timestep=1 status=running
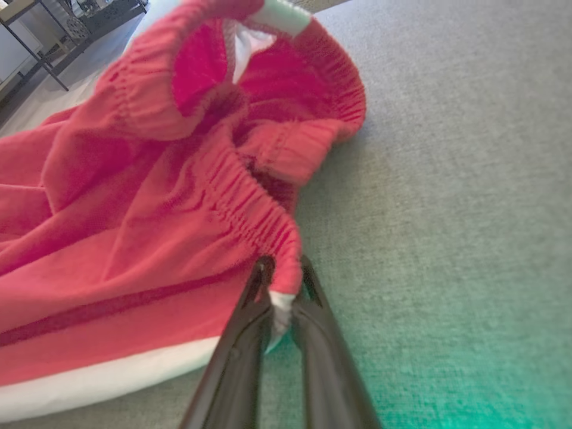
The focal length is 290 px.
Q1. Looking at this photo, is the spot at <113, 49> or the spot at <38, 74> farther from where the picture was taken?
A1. The spot at <38, 74>

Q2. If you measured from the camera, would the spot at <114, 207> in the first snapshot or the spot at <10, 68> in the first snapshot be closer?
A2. The spot at <114, 207> in the first snapshot

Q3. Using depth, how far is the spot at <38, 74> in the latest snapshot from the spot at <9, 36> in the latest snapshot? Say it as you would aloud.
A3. Thirty-eight centimetres

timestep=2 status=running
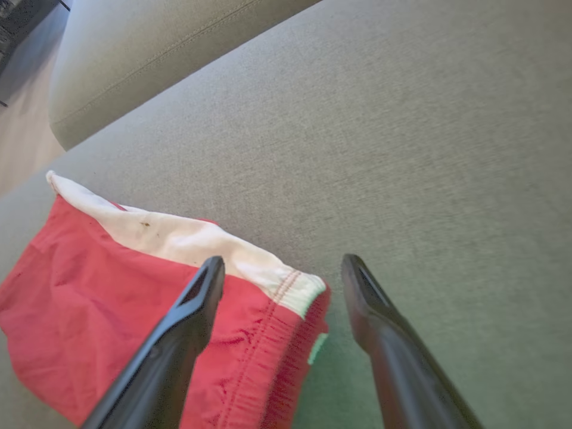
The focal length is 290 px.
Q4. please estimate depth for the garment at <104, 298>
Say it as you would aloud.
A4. Eighteen centimetres

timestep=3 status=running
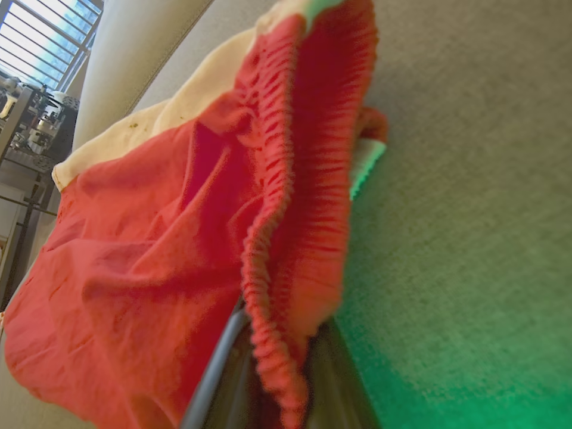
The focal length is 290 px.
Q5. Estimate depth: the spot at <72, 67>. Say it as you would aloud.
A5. Three hundred twenty-five centimetres

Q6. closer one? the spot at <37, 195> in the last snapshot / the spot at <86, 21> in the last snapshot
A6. The spot at <37, 195> in the last snapshot

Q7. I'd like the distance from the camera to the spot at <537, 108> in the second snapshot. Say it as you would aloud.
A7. Seventeen centimetres

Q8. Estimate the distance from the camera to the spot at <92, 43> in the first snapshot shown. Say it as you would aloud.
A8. Two hundred seventeen centimetres

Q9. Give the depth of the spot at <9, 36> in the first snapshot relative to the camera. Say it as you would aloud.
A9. One hundred ninety-seven centimetres

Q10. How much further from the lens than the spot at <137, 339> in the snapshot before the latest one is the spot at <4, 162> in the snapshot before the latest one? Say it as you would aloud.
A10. One hundred twenty-one centimetres

